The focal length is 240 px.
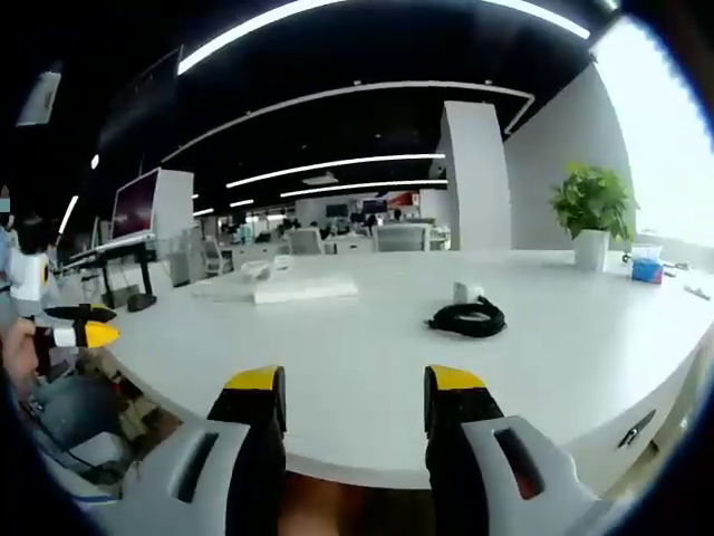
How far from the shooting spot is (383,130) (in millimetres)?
3399

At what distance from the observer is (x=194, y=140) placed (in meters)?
2.943

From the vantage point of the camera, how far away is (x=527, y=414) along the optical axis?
0.370ft

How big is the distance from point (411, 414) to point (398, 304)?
27.9cm

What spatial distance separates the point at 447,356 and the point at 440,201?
5227mm

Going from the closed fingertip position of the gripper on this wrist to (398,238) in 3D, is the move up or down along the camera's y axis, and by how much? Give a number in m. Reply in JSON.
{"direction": "up", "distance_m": 0.279}

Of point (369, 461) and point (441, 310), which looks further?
point (441, 310)

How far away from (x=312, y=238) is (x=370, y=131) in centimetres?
226.5

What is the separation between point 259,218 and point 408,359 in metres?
5.504

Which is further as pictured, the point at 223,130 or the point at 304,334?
the point at 223,130

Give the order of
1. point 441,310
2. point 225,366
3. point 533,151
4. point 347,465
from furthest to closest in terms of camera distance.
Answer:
1. point 533,151
2. point 441,310
3. point 225,366
4. point 347,465

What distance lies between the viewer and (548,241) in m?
2.241

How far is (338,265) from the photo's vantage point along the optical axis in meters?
0.875

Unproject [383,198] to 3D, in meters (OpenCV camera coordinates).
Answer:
(0.621, -1.535, 5.022)

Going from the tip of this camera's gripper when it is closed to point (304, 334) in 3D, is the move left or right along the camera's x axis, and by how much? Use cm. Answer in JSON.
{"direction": "left", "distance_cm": 8.0}

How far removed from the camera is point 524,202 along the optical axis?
105.96 inches

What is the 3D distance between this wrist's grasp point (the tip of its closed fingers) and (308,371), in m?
0.113

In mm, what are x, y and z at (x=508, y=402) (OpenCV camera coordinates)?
(120, 105, 134)

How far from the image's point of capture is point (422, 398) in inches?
6.43

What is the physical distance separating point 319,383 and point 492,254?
969mm

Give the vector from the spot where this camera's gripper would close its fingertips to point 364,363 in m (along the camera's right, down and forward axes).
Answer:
(-0.002, 0.042, 0.101)

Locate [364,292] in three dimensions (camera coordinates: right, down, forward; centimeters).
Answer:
(2.0, 5.2, 50.9)

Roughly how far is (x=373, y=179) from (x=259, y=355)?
16.715ft

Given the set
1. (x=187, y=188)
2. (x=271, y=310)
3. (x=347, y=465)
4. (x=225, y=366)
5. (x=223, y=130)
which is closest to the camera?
(x=347, y=465)

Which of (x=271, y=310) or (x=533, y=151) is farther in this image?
(x=533, y=151)

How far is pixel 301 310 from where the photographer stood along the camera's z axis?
404mm

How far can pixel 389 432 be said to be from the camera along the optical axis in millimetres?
130
